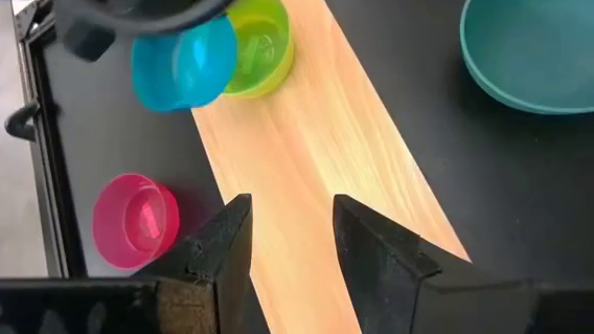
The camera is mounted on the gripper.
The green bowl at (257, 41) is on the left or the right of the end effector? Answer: Left
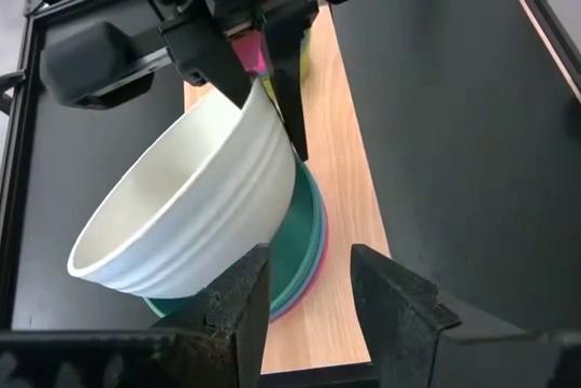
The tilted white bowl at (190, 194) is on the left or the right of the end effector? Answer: Left
